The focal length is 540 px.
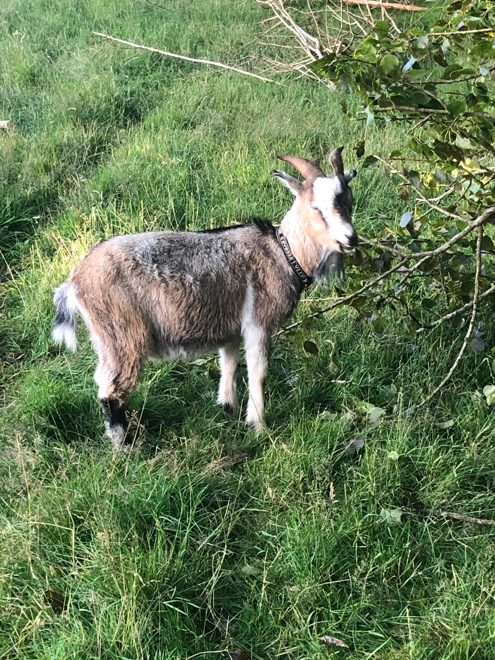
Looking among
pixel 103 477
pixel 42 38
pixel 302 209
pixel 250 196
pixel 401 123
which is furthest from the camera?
pixel 42 38

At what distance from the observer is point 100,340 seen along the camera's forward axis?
2969mm

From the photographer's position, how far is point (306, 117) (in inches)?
237

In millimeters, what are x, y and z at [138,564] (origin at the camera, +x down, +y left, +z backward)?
(971, 453, -2230)

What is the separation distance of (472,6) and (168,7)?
25.9 ft

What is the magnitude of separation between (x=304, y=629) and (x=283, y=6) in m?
6.97

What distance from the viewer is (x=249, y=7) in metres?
8.84

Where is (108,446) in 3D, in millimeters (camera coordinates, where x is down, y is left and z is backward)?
(655, 779, -3016)

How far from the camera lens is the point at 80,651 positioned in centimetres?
197

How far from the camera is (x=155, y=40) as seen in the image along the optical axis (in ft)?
25.0

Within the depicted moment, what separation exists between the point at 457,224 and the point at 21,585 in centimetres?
263

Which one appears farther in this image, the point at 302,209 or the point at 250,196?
the point at 250,196

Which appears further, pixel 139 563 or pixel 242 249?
pixel 242 249

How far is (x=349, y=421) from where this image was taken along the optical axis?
10.0 feet

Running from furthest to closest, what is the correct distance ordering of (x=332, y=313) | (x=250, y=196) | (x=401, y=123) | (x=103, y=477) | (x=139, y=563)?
(x=401, y=123), (x=250, y=196), (x=332, y=313), (x=103, y=477), (x=139, y=563)

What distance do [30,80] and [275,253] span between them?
5378 mm

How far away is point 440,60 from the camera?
2.45 m

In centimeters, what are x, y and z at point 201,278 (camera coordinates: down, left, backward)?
(-29, 26, -307)

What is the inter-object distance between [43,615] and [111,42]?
7.63 meters

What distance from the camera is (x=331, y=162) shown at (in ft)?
10.4

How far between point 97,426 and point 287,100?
484 centimetres

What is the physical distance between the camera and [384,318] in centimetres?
361

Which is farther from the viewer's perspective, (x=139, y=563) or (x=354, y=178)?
(x=354, y=178)
